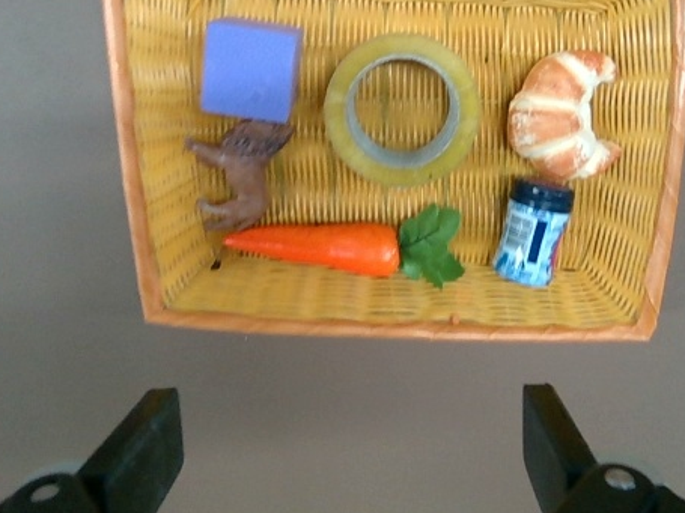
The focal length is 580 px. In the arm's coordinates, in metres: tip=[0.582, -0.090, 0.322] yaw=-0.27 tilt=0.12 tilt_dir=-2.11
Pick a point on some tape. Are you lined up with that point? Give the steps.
Tape: at (390, 166)
Spot straight below the gripper: (384, 178)
Error right in the picture ≈ 0.005 m
Error up in the picture ≈ 0.010 m
Picture right, in the arm's axes = (cos(yaw), sin(yaw)) = (cos(-0.27), sin(-0.27)) = (0.964, -0.267)
Picture up, in the arm's axes = (-sin(yaw), cos(yaw)) = (0.267, 0.964)
Move = error right · picture right + error up · picture up = 0.005 · (0.964, -0.267) + 0.010 · (0.267, 0.964) = (0.007, 0.008) m
New position = tip + move = (0.582, -0.090) + (0.007, 0.008) = (0.589, -0.082) m
Distance to move = √(0.007² + 0.008²) = 0.011 m
Lined up (within 0.02 m)? 0.011 < 0.02, so yes
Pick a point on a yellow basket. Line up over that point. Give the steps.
Yellow basket: at (506, 0)
Spot straight below the gripper: (384, 178)
Error right in the picture ≈ 0.091 m
Error up in the picture ≈ 0.128 m
Picture right, in the arm's axes = (cos(yaw), sin(yaw)) = (cos(-0.27), sin(-0.27)) = (0.964, -0.267)
Picture up, in the arm's axes = (-sin(yaw), cos(yaw)) = (0.267, 0.964)
Move = error right · picture right + error up · picture up = 0.091 · (0.964, -0.267) + 0.128 · (0.267, 0.964) = (0.122, 0.099) m
New position = tip + move = (0.582, -0.090) + (0.122, 0.099) = (0.704, 0.009) m
Distance to move = √(0.122² + 0.099²) = 0.157 m
Lined up before moving (within 0.02 m)? 0.157 ≥ 0.02, so no
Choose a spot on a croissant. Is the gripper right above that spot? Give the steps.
Croissant: at (550, 119)
Spot straight below the gripper: (384, 178)
Error right in the picture ≈ 0.120 m
Error up in the picture ≈ 0.044 m
Picture right, in the arm's axes = (cos(yaw), sin(yaw)) = (cos(-0.27), sin(-0.27)) = (0.964, -0.267)
Picture up, in the arm's axes = (-sin(yaw), cos(yaw)) = (0.267, 0.964)
Move = error right · picture right + error up · picture up = 0.120 · (0.964, -0.267) + 0.044 · (0.267, 0.964) = (0.127, 0.010) m
New position = tip + move = (0.582, -0.090) + (0.127, 0.010) = (0.709, -0.080) m
Distance to move = √(0.127² + 0.010²) = 0.127 m
Lined up (within 0.02 m)? 0.127 ≥ 0.02, so no
